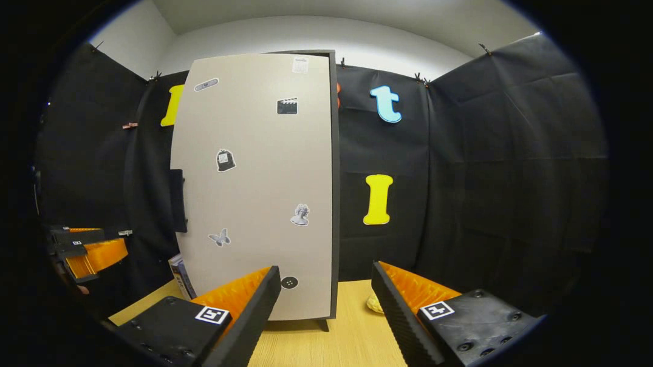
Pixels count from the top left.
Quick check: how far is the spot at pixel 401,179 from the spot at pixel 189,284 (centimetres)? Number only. 99.4
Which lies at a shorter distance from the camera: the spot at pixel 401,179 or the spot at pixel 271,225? spot at pixel 271,225
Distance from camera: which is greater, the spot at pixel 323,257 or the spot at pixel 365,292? spot at pixel 365,292
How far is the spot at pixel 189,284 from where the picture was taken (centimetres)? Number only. 36.9
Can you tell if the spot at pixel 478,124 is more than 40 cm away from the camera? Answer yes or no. yes
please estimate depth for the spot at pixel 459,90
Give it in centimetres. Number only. 68.1
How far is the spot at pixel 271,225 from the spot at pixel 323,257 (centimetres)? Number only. 12.0
